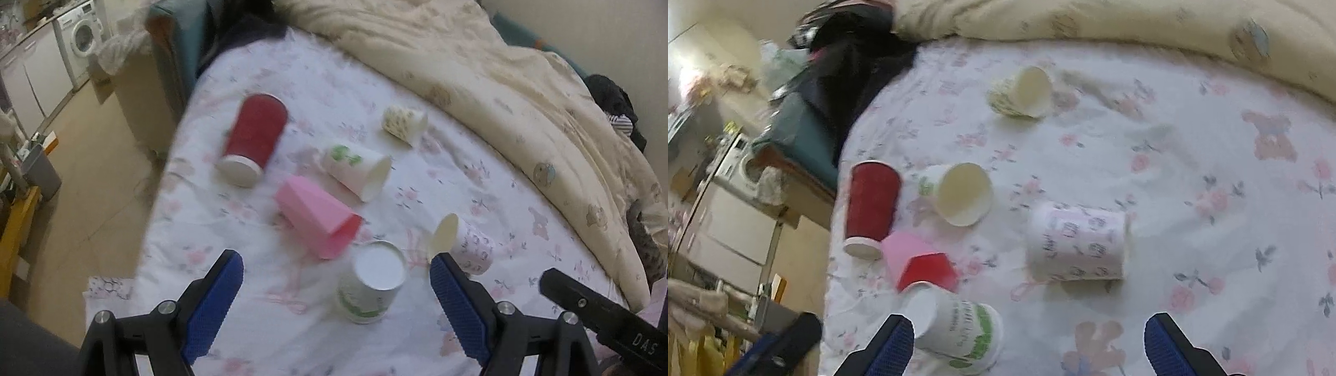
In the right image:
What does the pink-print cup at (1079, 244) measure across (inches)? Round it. 3 inches.
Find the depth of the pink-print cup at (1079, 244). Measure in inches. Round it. 9 inches.
